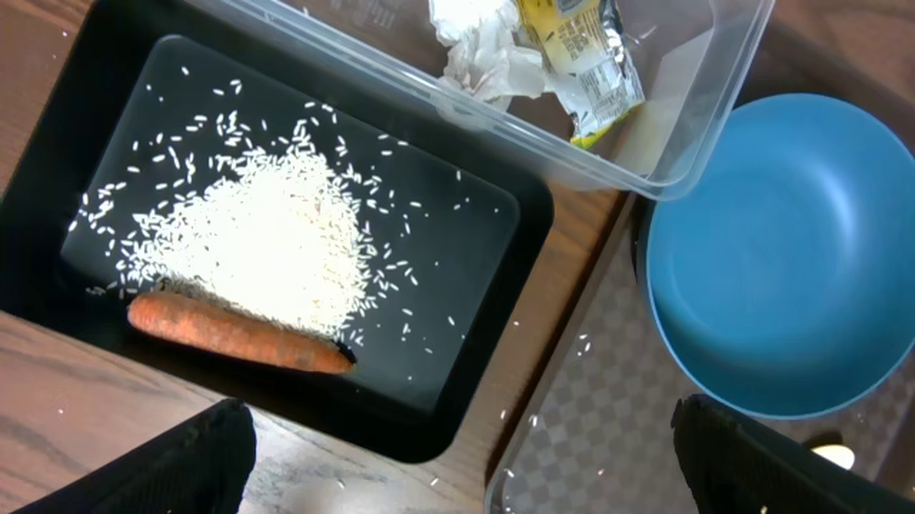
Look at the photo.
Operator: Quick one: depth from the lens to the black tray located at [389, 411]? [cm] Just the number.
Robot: 30.3
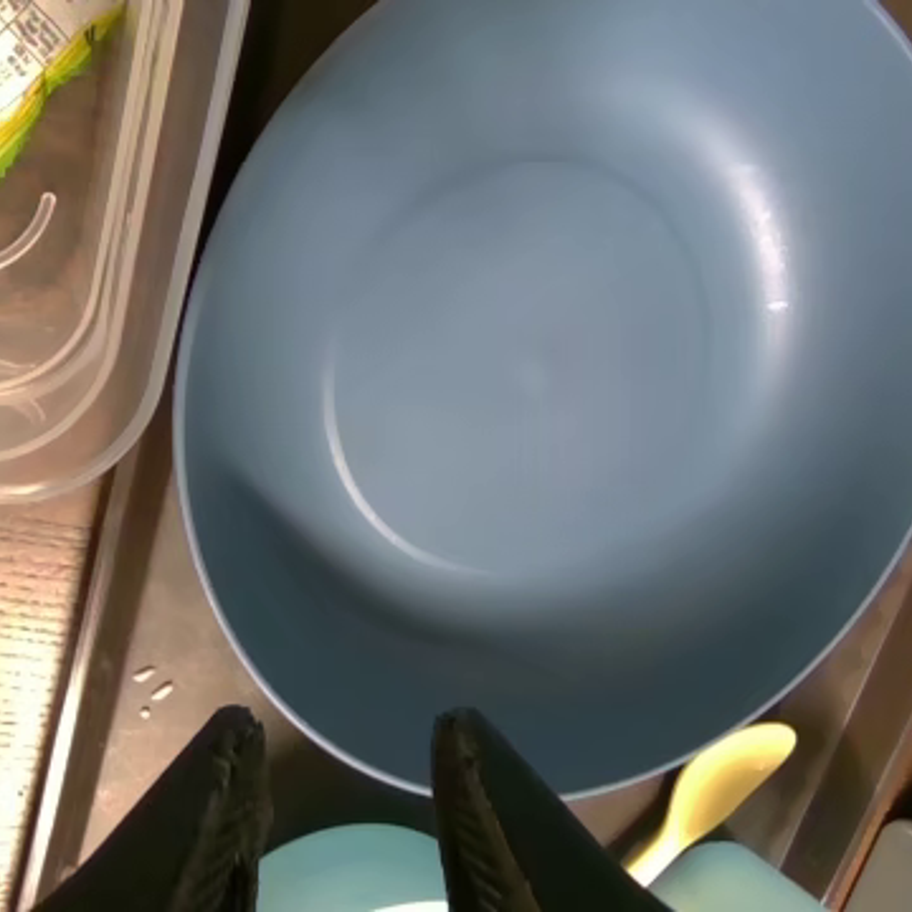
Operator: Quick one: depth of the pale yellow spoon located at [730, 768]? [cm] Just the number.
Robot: 28.3
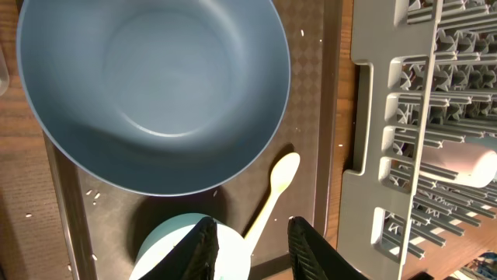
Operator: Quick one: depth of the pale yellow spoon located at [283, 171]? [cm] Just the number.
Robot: 30.7
